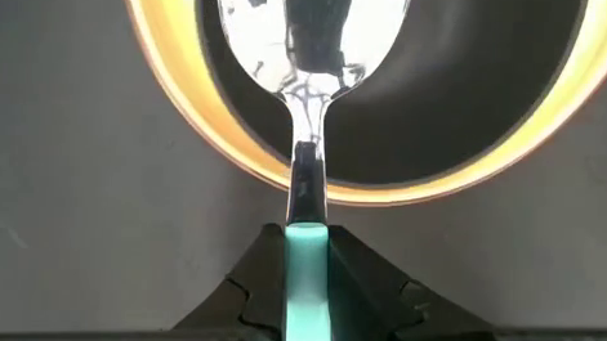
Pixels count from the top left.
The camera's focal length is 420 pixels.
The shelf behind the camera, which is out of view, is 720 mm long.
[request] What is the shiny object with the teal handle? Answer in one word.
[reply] Spoon
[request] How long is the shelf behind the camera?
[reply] 720 mm
[request] I need to know which is nearer the camera, the point at 28,236 or the point at 438,62. Use a full sentence.
[reply] Comparing the point at 28,236 with the point at 438,62, the nearer to the camera is the point at 438,62.
[request] which one is more distant the point at 385,156 or the point at 501,254
Use a full sentence.
[reply] When the point at 385,156 and the point at 501,254 are compared by camera distance, the farther is the point at 501,254.
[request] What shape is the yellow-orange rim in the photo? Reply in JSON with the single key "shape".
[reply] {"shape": "round"}
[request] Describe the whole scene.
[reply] A shiny metal spoon with a teal handle is held by dark gripper fingers at the bottom of the view. Its bowl end is over a round container with a dark inside and a yellow-orange rim. The container is on a plain grey surface.
[request] how about the spoon near 307,17, is it farther than 0.04 meters from the camera
(yes/no)
[reply] Yes
